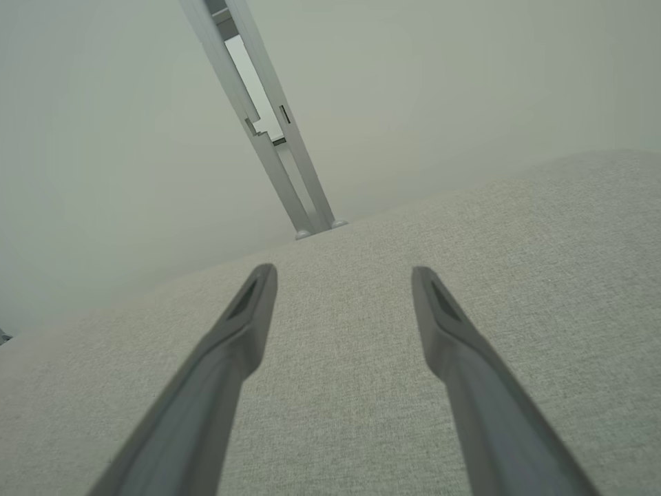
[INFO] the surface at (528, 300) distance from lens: 240 mm.
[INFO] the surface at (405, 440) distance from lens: 191 mm.
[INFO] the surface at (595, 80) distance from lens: 596 mm.
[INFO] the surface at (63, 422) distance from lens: 308 mm.
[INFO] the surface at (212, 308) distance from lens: 377 mm.
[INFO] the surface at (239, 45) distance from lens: 590 mm.
